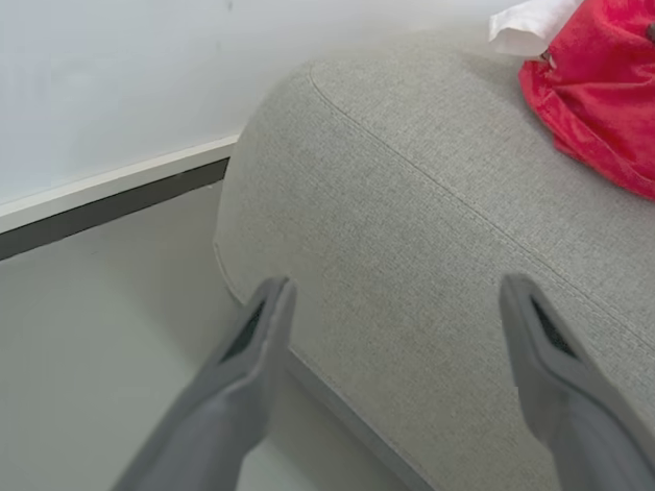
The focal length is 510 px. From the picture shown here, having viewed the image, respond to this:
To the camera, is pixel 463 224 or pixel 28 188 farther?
pixel 28 188

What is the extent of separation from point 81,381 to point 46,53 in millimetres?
312

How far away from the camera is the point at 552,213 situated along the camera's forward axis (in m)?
0.333

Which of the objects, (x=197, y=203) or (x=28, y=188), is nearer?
(x=28, y=188)

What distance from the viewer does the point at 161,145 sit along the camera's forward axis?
2.191 ft

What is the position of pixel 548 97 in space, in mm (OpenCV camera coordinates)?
(170, -115, 376)

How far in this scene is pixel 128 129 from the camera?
24.17 inches

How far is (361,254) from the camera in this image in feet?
1.233

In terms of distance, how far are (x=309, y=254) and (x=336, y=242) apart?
32 mm

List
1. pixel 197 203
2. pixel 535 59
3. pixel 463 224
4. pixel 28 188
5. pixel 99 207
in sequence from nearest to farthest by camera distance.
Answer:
pixel 463 224
pixel 535 59
pixel 28 188
pixel 99 207
pixel 197 203

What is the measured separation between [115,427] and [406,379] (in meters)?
0.292

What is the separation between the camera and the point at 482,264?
33.1 centimetres

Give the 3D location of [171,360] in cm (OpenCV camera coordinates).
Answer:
(-16.6, 12.3, 56.4)

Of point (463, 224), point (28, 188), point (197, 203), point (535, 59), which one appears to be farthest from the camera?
point (197, 203)

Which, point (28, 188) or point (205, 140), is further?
point (205, 140)

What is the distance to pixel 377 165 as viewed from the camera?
1.204 ft

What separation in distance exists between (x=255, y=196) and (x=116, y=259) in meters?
0.289

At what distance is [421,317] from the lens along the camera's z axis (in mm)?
357

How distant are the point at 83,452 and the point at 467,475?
340mm

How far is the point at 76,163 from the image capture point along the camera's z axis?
59.3 cm

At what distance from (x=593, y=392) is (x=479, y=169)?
11.81 inches

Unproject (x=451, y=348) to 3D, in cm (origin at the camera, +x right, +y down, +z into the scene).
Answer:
(8.7, 7.3, 34.9)

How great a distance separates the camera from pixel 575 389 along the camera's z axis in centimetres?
7.3
